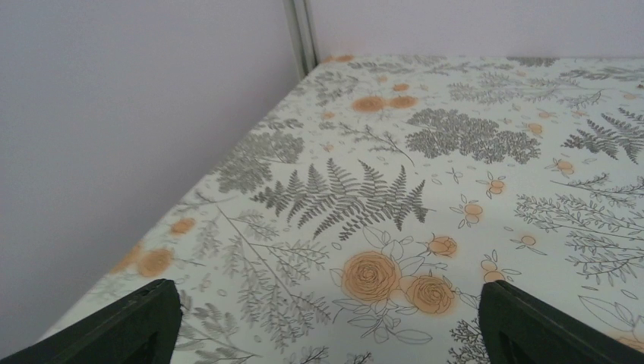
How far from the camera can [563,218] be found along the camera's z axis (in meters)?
0.235

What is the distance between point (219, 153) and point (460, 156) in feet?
0.914

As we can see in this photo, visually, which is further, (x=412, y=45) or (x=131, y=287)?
(x=412, y=45)

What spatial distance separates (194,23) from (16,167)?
21.1 cm

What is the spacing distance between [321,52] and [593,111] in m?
0.385

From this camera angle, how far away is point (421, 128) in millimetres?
348

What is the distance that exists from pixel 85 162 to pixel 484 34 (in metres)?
0.479

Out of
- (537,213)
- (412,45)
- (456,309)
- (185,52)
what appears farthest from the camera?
(412,45)

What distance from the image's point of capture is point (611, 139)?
0.287 metres

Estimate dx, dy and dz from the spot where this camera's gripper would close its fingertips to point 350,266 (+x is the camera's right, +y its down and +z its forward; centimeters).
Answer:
(1.7, 2.7, 14.0)

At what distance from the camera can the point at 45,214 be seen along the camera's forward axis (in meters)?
0.250

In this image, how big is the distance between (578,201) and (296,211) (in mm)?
219

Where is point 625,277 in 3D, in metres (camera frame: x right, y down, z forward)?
(0.182, 0.059, 0.197)

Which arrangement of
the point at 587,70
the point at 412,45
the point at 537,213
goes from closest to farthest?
1. the point at 537,213
2. the point at 587,70
3. the point at 412,45

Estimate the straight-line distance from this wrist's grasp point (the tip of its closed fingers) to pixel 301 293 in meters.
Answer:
0.138

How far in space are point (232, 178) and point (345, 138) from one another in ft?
0.415

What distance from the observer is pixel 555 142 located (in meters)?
0.297

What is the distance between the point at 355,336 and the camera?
197 millimetres

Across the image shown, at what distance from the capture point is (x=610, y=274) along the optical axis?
20.0 cm

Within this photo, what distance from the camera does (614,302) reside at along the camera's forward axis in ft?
0.616

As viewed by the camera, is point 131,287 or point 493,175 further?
point 493,175

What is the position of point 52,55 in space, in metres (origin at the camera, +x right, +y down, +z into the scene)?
(-0.200, -0.092, 0.239)

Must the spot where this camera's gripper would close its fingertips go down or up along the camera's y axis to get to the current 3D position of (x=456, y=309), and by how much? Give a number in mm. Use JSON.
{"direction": "down", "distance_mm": 44}

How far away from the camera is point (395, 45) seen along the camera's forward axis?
49.3cm

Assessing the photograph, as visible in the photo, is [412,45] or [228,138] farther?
[412,45]

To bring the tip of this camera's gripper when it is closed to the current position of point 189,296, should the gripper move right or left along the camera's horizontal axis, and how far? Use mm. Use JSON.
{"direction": "left", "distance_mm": 99}

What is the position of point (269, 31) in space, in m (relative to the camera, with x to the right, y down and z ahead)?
(-0.075, -0.211, 0.462)
